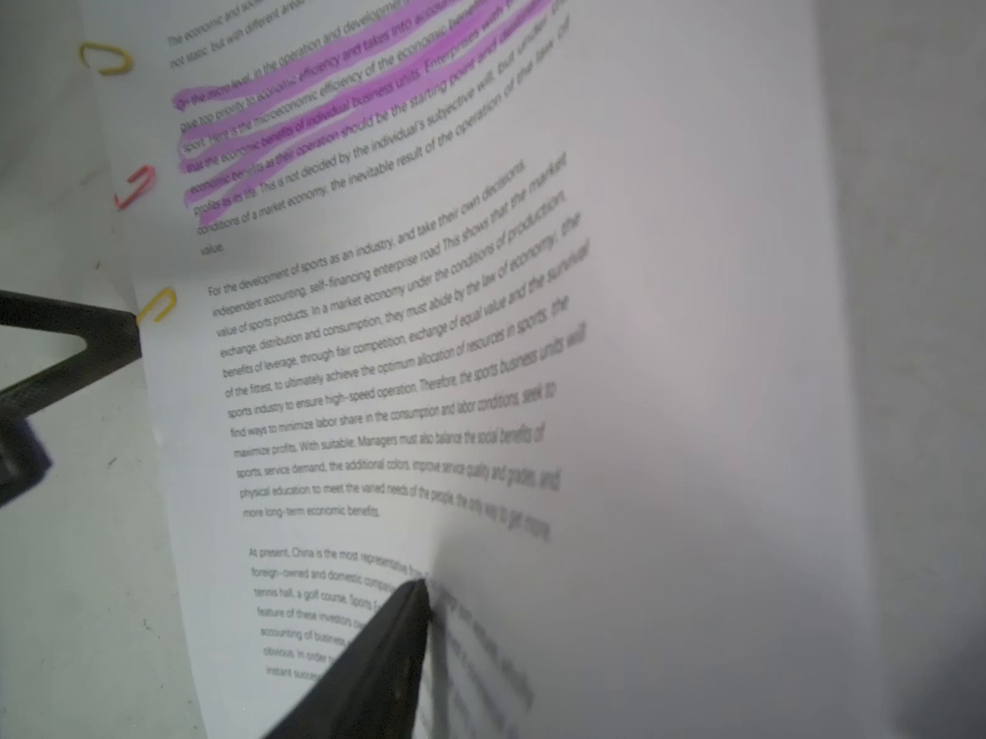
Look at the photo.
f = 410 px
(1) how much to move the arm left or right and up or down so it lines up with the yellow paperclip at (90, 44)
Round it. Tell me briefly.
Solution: I'd say 17 cm to the left and 12 cm up.
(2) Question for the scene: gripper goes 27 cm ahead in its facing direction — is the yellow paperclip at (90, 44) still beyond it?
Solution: no
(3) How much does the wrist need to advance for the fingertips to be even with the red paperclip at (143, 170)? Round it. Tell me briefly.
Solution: Something like 10 cm.
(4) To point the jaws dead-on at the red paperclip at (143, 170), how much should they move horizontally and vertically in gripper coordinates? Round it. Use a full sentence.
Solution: It's 14 cm to the left and 8 cm up in the gripper's frame.
